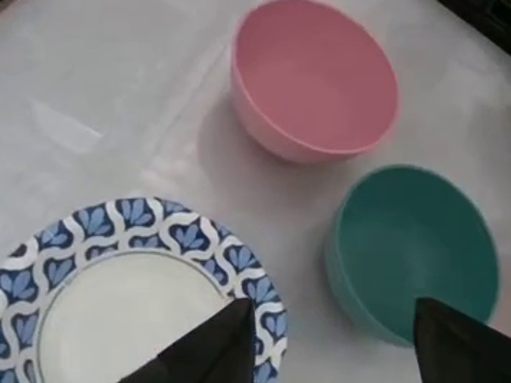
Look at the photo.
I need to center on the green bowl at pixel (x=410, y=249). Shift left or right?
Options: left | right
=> right
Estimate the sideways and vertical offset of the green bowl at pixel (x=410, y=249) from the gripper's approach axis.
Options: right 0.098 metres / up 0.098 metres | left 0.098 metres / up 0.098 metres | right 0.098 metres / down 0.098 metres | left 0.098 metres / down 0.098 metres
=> right 0.098 metres / down 0.098 metres
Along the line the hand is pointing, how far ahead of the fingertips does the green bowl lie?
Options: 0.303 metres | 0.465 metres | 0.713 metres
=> 0.303 metres
